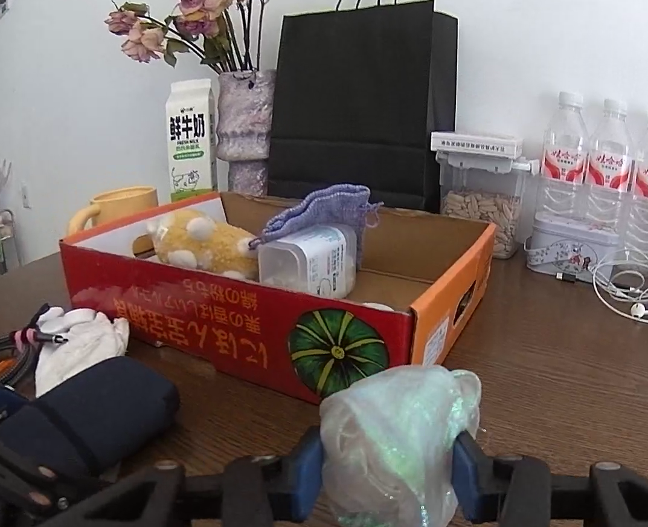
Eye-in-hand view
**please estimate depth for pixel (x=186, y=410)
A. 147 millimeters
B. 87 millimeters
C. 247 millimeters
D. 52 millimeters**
C.

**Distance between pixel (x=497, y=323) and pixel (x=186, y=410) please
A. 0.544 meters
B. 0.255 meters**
B.

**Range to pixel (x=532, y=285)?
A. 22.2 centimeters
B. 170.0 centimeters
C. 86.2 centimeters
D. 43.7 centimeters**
D.

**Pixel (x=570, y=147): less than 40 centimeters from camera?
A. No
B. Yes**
A.

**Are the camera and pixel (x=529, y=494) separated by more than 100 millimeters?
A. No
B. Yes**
A.

